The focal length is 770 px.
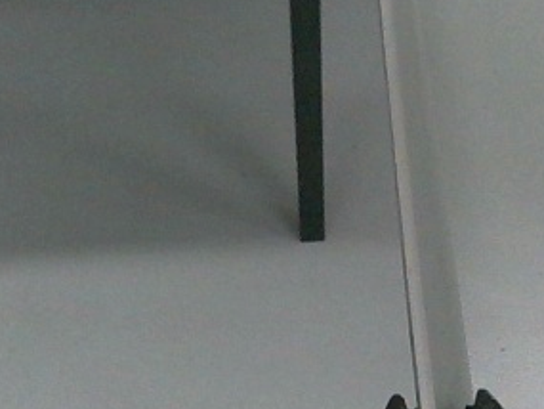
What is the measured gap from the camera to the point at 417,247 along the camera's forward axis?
11.8cm

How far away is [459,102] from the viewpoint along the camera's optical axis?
141 millimetres

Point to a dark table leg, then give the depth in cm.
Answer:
(298,2), 89.7 cm

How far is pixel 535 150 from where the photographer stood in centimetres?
13.2

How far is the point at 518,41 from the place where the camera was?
5.83 inches

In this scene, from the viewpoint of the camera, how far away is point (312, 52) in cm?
93.7

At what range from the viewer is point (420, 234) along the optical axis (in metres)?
0.122

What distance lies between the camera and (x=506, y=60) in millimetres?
145

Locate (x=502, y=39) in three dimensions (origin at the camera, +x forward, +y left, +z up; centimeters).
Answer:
(14.9, -4.5, 3.3)

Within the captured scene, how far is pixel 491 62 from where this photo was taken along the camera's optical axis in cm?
14.6
